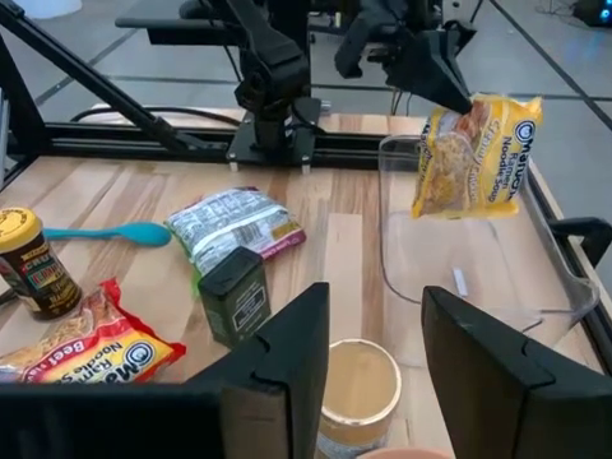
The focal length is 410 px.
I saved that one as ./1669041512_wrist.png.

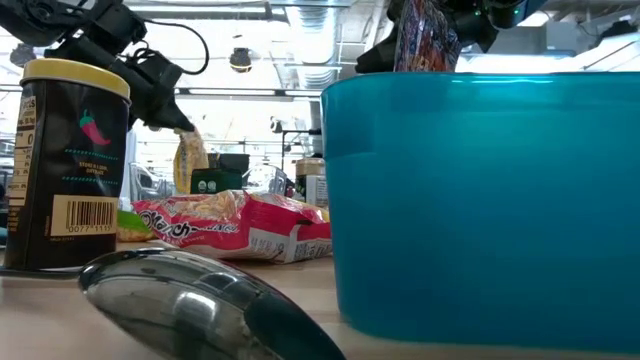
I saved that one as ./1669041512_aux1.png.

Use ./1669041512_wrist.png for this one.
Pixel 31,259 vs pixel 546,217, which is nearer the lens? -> pixel 31,259
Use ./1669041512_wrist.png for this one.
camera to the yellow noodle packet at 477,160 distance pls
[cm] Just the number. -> 37.2
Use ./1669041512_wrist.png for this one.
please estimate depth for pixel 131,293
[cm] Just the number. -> 45.8
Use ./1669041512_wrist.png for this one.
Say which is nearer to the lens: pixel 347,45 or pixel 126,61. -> pixel 347,45
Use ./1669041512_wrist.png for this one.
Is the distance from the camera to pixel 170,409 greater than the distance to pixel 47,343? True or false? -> False
